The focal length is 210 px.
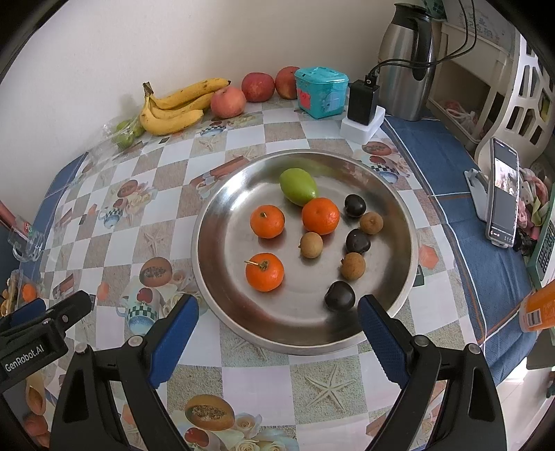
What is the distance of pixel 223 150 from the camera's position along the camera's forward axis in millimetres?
325

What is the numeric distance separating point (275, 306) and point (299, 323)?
2.9 centimetres

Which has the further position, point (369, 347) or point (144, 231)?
point (144, 231)

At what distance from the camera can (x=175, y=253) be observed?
244 millimetres

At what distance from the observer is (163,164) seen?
0.33 meters

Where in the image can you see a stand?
[477, 195]

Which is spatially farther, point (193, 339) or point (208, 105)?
point (208, 105)

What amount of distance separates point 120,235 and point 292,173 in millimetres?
275

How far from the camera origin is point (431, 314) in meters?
0.17

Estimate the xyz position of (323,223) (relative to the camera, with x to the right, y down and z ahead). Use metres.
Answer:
(0.047, -0.015, 0.210)

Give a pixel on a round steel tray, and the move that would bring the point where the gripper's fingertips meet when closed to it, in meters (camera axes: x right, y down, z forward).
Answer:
[222,278], offset (-0.057, 0.004, 0.084)

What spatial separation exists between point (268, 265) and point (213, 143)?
0.856 feet

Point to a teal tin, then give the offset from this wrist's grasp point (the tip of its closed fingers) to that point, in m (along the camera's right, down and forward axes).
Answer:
(321,92), offset (0.075, -0.285, 0.165)

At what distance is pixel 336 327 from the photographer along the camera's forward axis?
17.9 cm

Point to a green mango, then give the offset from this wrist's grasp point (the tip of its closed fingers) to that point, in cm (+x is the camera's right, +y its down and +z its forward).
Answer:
(298, 186), offset (2.4, -9.4, 10.4)

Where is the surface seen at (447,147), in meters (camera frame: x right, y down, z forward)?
(0.348, -0.186, 0.300)

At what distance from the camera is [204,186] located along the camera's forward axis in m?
0.29

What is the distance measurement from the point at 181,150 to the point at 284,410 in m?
0.42

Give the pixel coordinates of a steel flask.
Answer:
(399,86)

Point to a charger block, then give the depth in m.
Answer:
(363, 101), 0.250 m

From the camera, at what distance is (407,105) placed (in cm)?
32.0

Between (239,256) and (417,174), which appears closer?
(239,256)

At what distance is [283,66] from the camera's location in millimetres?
395
